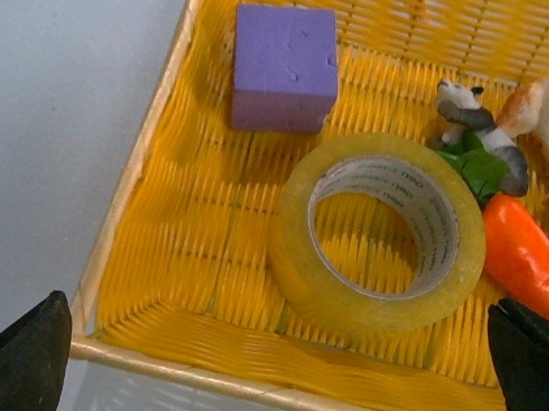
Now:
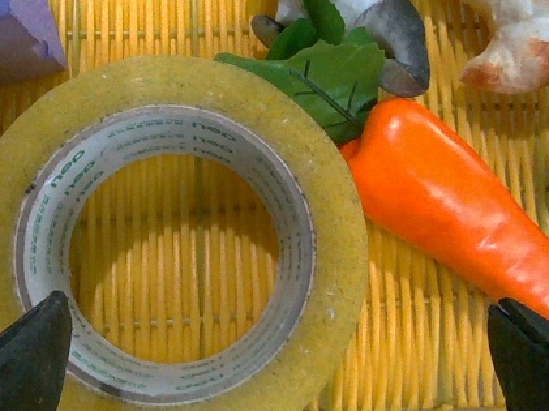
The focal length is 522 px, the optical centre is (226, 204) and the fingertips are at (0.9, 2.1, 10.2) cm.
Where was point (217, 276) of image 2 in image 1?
[377, 267]
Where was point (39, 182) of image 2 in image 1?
[328, 174]
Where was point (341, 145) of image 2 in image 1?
[478, 205]
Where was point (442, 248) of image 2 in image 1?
[517, 281]
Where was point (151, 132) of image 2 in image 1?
[374, 173]
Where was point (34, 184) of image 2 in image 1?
[326, 174]
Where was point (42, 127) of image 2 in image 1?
[334, 150]
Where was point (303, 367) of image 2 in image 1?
[443, 299]
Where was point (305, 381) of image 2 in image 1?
[443, 307]
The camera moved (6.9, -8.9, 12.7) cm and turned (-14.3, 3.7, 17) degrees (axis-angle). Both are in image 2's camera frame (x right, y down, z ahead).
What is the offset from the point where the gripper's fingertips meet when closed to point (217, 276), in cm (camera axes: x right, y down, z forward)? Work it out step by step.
Match in image 1: (377, 267)
Lens distortion: small
Without the rotation = (377, 267) rotated by (14.3, -3.7, -17) degrees = (335, 96)
Disparity in y = 96 − 276 = -180 px
Pixels from centre = 96 − 204 = -108 px
Depth = (focal length × move down − pixels from centre × move ahead) / disparity = (522 × (-8.9) − (-108) × 12.7) / (-180) = (-4645.8 − (-1371.6)) / (-180) = -3274.2 / (-180) = 18.2 cm
Right of the camera = (x − centre x) × depth / focal length = (217 − 226) × 18.2 / 522 = -0.3 cm
Down from the camera = (y − centre y) × depth / focal length = (276 − 204) × 18.2 / 522 = 2.5 cm
Offset = (right, down, depth) − fingertips = (-0.3, 2.5, 18.2) − (0.9, 2.1, 10.2) = (-1.2, 0.4, 8.0) cm
Between the fingers? no
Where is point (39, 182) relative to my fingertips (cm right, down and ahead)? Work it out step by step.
Match in image 1: (328, 174)
Lens distortion: small
Without the rotation = (328, 174) rotated by (14.3, -3.7, -17) degrees = (265, 16)
Disparity in x = 265 − 39 = 226 px
Pixels from centre = 265 − 226 = 39 px
Depth = (focal length × move right − pixels from centre × move ahead) / disparity = (522 × 6.9 − 39 × 12.7) / 226 = (3601.8 − 495.3) / 226 = 3106.5 / 226 = 13.7 cm
Right of the camera = (x − centre x) × depth / focal length = (39 − 226) × 13.7 / 522 = -4.9 cm
Down from the camera = (y − centre y) × depth / focal length = (182 − 204) × 13.7 / 522 = -0.6 cm
Offset = (right, down, depth) − fingertips = (-4.9, -0.6, 13.7) − (0.9, 2.1, 10.2) = (-5.8, -2.7, 3.5) cm
Between the fingers? no
